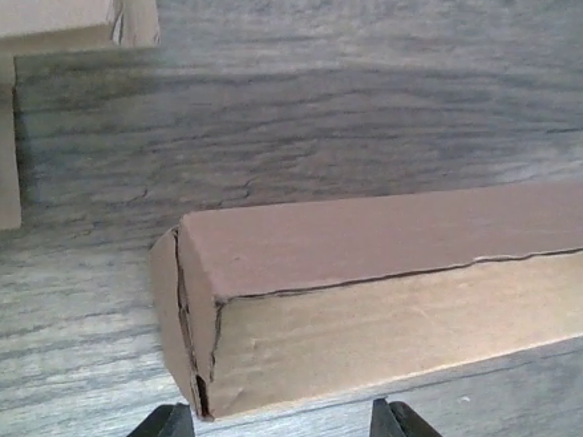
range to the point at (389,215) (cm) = 15.3
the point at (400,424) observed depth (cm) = 7.9
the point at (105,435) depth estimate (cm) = 20.4
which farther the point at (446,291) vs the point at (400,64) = point at (400,64)
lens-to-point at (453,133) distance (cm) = 27.5
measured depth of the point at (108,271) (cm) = 21.3
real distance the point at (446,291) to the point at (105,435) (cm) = 14.9
